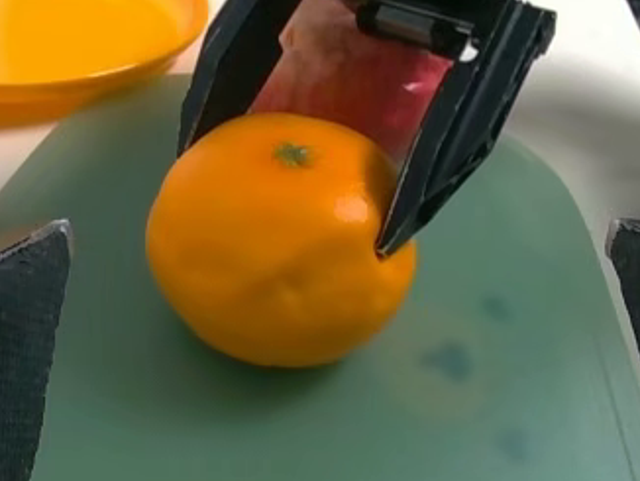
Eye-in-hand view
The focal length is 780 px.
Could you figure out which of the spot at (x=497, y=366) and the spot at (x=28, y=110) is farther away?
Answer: It's the spot at (x=28, y=110).
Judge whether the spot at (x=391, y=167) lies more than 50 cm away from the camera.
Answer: nope
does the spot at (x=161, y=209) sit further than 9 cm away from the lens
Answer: yep
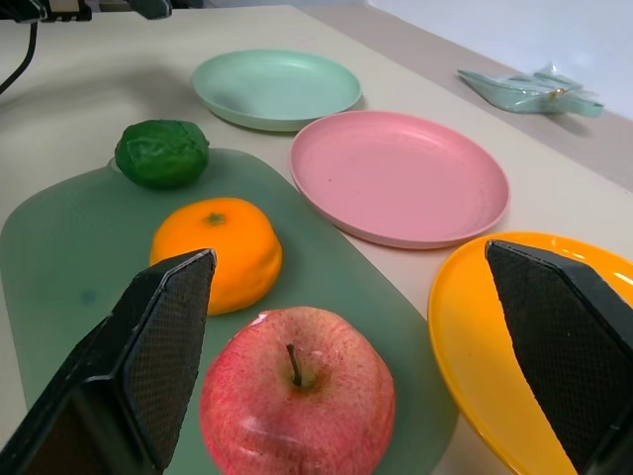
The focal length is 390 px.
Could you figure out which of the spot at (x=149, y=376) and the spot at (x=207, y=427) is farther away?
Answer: It's the spot at (x=207, y=427).
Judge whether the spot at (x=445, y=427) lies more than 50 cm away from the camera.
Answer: nope
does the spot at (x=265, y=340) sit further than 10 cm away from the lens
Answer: yep
